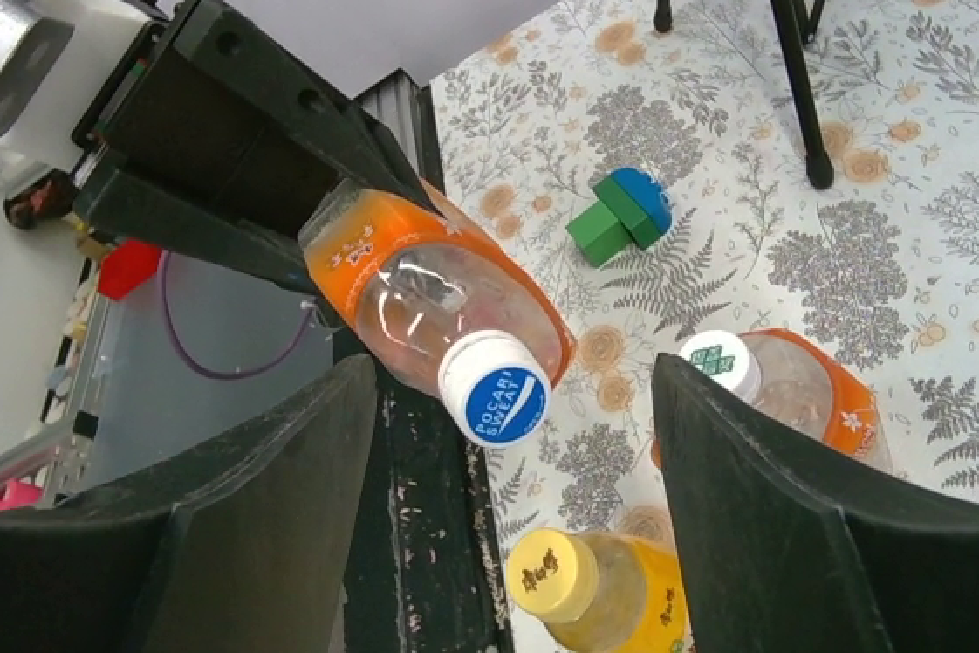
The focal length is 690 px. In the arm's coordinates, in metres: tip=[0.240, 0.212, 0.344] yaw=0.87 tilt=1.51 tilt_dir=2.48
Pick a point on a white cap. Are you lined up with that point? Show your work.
White cap: pixel (494, 386)
Spot straight below the gripper: (790, 618)
Gap right in the image ≈ -0.026 m
Gap up in the image ≈ 0.017 m
Image right, in the arm's axes = (cos(yaw), sin(yaw)) = (cos(0.87), sin(0.87)) = (0.645, 0.764)
Image up, in the arm's axes = (-sin(yaw), cos(yaw)) = (-0.764, 0.645)
Move = gap right × image right + gap up × image up = -0.026 × (0.645, 0.764) + 0.017 × (-0.764, 0.645) = (-0.030, -0.009) m
Target = tip + move = (0.240, 0.212) + (-0.030, -0.009) = (0.210, 0.203) m
Distance to move = √((-0.030)² + (-0.009)²) = 0.031 m
Lined up (within 0.02 m)? 0.031 ≥ 0.02, so no
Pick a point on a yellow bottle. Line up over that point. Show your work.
Yellow bottle: pixel (602, 591)
Spot straight below the gripper: (790, 618)
Gap right in the image ≈ -0.034 m
Gap up in the image ≈ -0.019 m, ignoring height (the point only appears above the landing spot because of the viewpoint)
Image right, in the arm's axes = (cos(yaw), sin(yaw)) = (cos(0.87), sin(0.87)) = (0.645, 0.764)
Image up, in the arm's axes = (-sin(yaw), cos(yaw)) = (-0.764, 0.645)
Move = gap right × image right + gap up × image up = -0.034 × (0.645, 0.764) + (-0.019) × (-0.764, 0.645) = (-0.007, -0.038) m
Target = tip + move = (0.240, 0.212) + (-0.007, -0.038) = (0.233, 0.174) m
Distance to move = √((-0.007)² + (-0.038)²) = 0.039 m
Already lined up (within 0.02 m)? 0.039 ≥ 0.02, so no
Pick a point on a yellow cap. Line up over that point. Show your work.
Yellow cap: pixel (552, 568)
Spot straight below the gripper: (790, 618)
Gap right in the image ≈ -0.045 m
Gap up in the image ≈ -0.013 m, ignoring height (the point only appears above the landing spot because of the viewpoint)
Image right, in the arm's axes = (cos(yaw), sin(yaw)) = (cos(0.87), sin(0.87)) = (0.645, 0.764)
Image up, in the arm's axes = (-sin(yaw), cos(yaw)) = (-0.764, 0.645)
Move = gap right × image right + gap up × image up = -0.045 × (0.645, 0.764) + (-0.013) × (-0.764, 0.645) = (-0.019, -0.043) m
Target = tip + move = (0.240, 0.212) + (-0.019, -0.043) = (0.221, 0.169) m
Distance to move = √((-0.019)² + (-0.043)²) = 0.047 m
Already lined up (within 0.02 m)? 0.047 ≥ 0.02, so no
